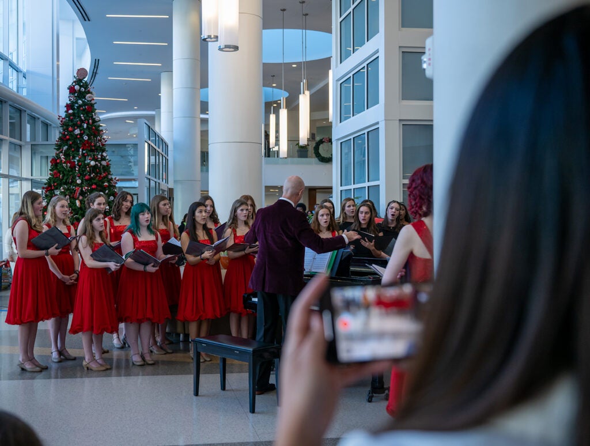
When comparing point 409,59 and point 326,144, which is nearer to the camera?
point 409,59

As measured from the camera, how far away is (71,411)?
5121 mm

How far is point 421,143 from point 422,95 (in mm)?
761

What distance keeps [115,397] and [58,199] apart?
251cm

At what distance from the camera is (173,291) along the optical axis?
305 inches

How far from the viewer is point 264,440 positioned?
4441 millimetres

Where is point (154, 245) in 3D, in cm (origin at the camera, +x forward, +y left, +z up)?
(695, 153, -25)

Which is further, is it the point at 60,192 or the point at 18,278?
the point at 60,192

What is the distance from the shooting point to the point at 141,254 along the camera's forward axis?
650 cm

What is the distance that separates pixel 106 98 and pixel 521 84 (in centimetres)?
3283

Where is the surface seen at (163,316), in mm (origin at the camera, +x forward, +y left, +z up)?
(6863, 1408, -1002)

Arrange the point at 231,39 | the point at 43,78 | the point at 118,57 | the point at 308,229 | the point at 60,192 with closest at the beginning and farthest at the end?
the point at 308,229 < the point at 231,39 < the point at 60,192 < the point at 43,78 < the point at 118,57

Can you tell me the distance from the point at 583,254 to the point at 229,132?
8956mm

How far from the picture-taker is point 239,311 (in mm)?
7148

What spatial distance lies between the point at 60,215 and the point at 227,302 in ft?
6.75

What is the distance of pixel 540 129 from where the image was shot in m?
0.57

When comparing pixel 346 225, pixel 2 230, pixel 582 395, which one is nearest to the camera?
pixel 582 395

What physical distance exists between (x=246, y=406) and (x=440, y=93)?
3542 millimetres

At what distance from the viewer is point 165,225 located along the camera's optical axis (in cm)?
761

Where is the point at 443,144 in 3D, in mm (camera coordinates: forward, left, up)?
(2588, -598, 315)

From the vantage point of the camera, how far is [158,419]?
4.89 m

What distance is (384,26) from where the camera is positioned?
996 cm
